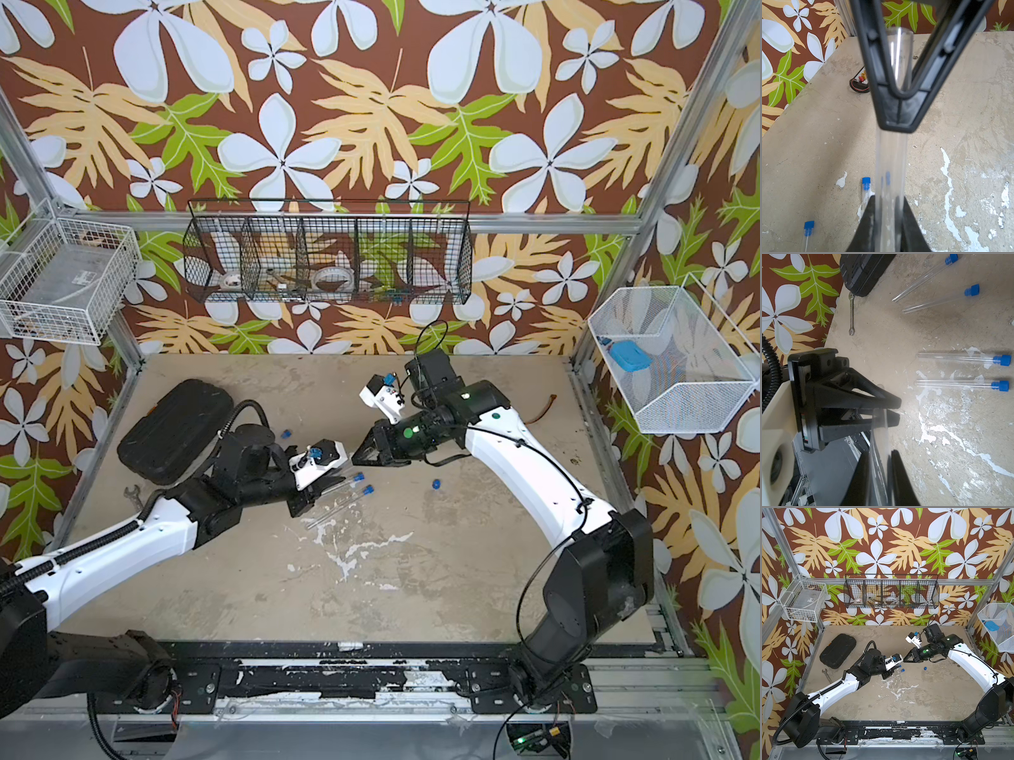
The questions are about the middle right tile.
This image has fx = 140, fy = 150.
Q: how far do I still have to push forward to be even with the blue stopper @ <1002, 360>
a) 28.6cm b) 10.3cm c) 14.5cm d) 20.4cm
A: c
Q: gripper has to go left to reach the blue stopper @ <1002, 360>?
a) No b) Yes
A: a
